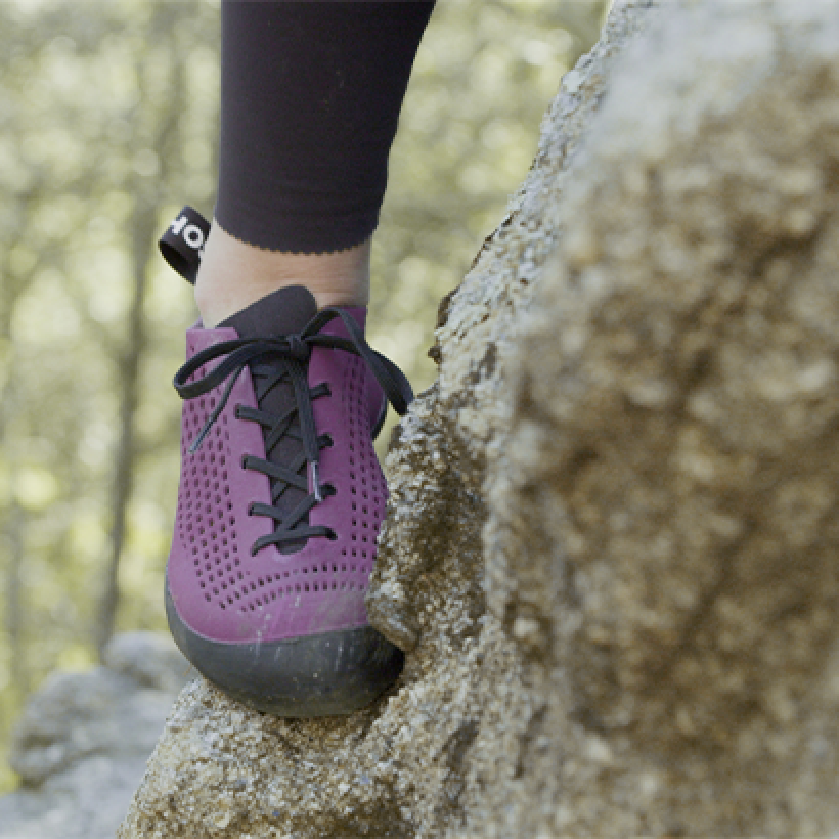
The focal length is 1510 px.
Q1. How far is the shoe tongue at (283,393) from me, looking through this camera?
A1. I'd estimate 624 mm.

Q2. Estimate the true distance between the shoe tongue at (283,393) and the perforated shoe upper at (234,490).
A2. About 45 mm, straight-line.

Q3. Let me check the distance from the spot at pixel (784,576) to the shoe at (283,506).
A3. roughly 239 mm

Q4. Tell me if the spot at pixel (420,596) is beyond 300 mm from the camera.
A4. Yes

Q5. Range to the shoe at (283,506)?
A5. The camera is 606 mm from the shoe at (283,506).

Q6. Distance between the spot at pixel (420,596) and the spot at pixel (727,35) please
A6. Straight line: 240 mm.

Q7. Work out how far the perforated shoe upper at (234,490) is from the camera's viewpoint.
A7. I'd estimate 612 mm.

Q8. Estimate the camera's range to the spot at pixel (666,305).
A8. It's roughly 406 mm from the lens.

